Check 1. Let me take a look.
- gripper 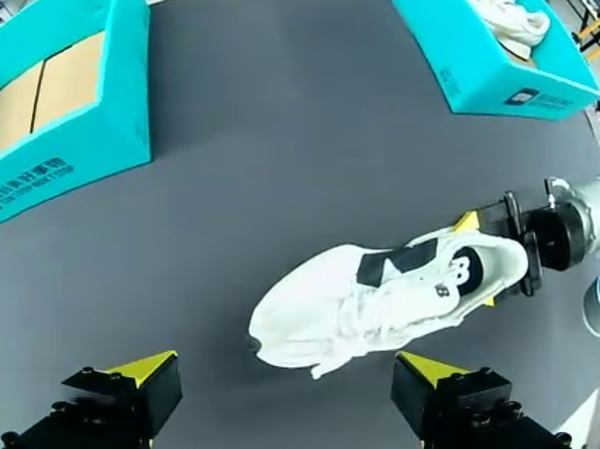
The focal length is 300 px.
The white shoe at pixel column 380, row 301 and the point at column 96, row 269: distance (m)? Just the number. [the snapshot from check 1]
0.322
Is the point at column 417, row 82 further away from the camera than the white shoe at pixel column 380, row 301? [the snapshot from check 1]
yes
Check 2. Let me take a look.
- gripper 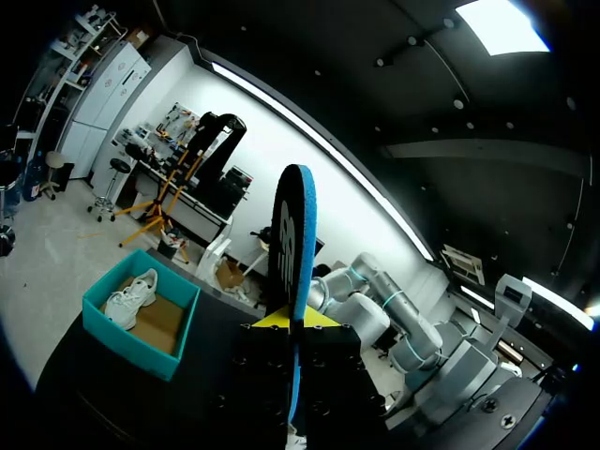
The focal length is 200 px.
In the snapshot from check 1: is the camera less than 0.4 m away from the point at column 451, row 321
yes
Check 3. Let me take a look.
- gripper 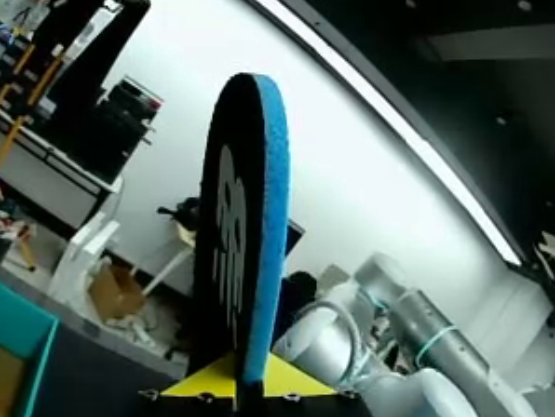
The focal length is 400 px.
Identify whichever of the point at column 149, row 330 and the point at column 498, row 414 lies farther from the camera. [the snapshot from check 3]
point at column 149, row 330
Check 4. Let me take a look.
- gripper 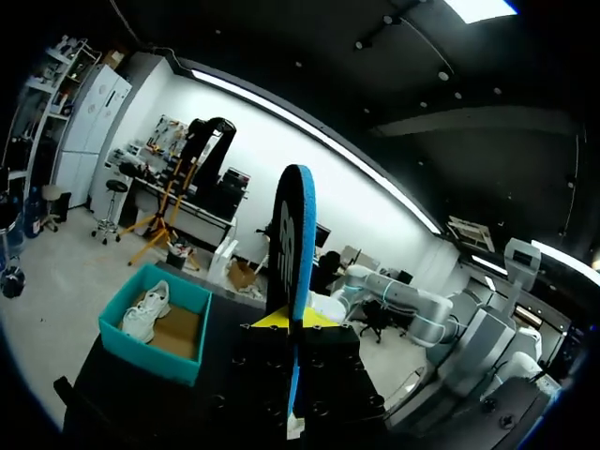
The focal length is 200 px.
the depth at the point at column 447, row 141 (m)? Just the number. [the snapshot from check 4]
2.142
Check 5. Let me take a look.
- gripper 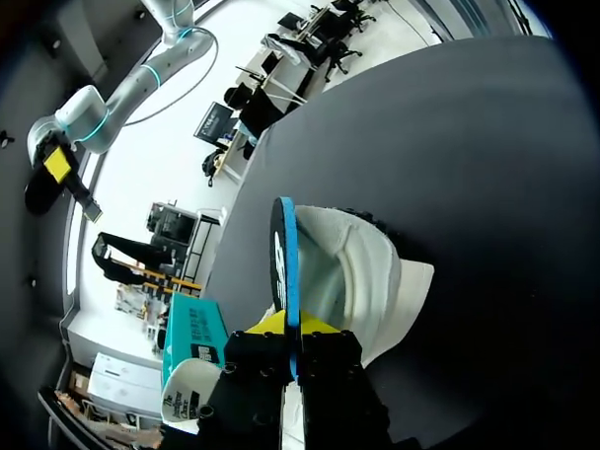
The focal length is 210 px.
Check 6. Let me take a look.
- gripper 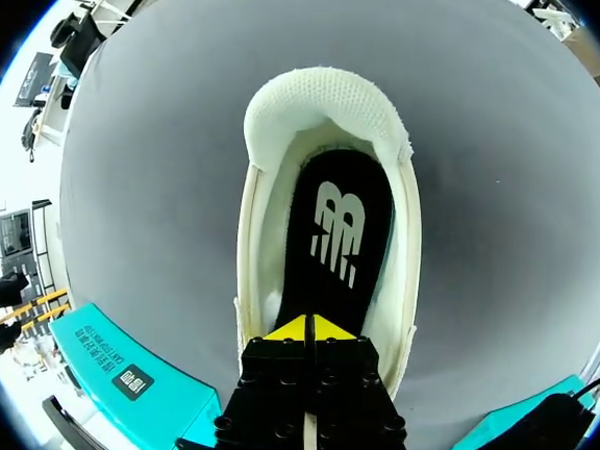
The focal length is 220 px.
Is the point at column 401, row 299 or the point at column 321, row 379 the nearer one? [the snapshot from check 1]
point at column 401, row 299
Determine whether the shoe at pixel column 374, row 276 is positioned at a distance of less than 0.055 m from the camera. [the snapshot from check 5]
no
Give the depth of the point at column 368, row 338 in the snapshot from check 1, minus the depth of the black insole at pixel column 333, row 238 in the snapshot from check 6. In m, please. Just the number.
0.114
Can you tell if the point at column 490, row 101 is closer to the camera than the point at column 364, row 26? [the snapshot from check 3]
no
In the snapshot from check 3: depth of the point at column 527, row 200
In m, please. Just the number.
3.908
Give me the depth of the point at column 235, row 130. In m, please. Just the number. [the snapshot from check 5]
2.328
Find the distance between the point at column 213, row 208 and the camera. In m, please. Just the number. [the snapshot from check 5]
2.793
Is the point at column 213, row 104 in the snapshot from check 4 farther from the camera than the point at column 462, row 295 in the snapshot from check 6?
yes
